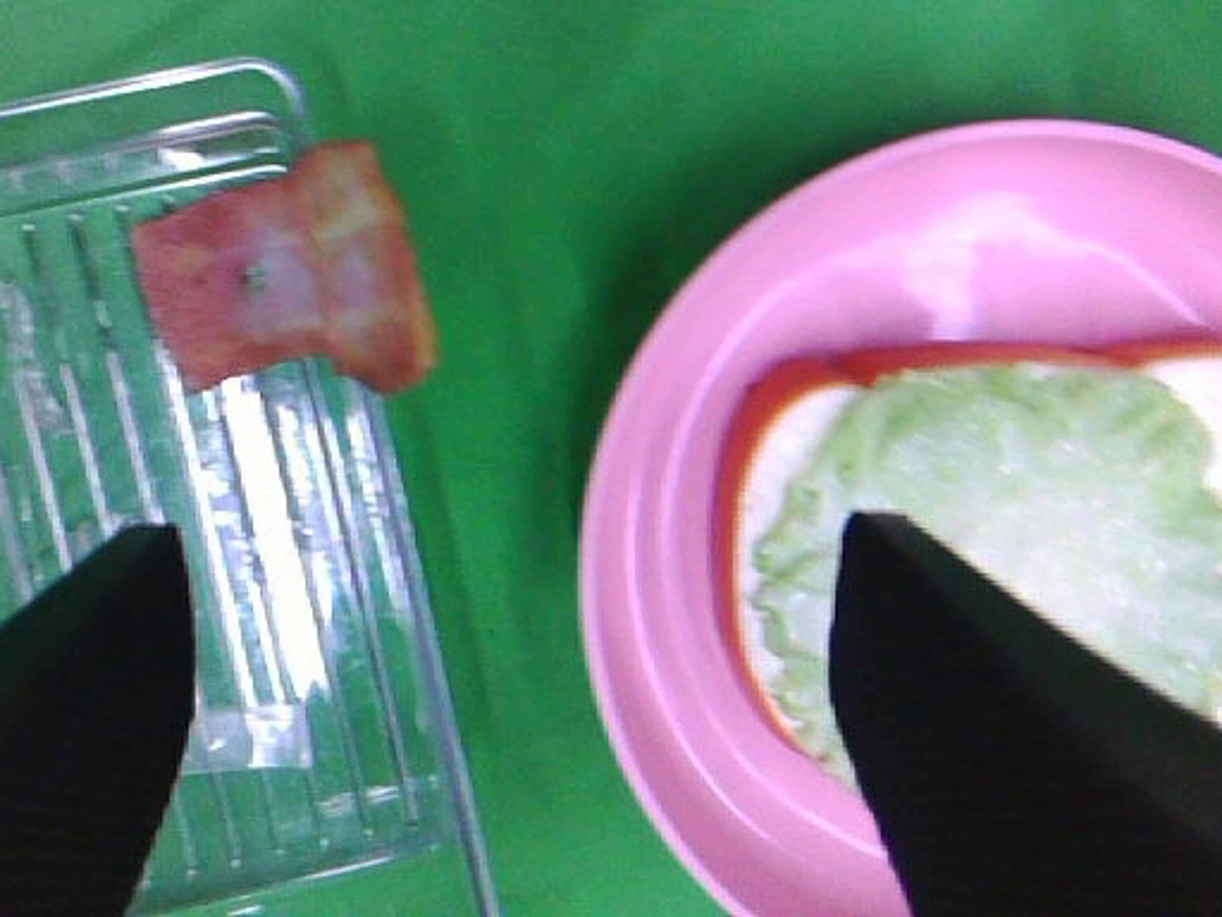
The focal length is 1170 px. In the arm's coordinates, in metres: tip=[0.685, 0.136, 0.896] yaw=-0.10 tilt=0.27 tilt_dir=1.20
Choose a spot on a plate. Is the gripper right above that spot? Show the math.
Plate: pixel (1082, 235)
Where the gripper would land: (443, 349)
Error right in the image ≈ 0.153 m
Error up in the image ≈ 0.030 m
Image right, in the arm's axes = (cos(yaw), sin(yaw)) = (cos(-0.10), sin(-0.10)) = (0.995, -0.100)
Image up, in the arm's axes = (-sin(yaw), cos(yaw)) = (0.100, 0.995)
Move = error right · image right + error up · image up = 0.153 · (0.995, -0.100) + 0.030 · (0.100, 0.995) = (0.155, 0.015) m
Goal = tip + move = (0.685, 0.136) + (0.155, 0.015) = (0.840, 0.151) m
Distance to move = √(0.155² + 0.015²) = 0.156 m
Lined up (within 0.02 m)? 0.156 ≥ 0.02, so no
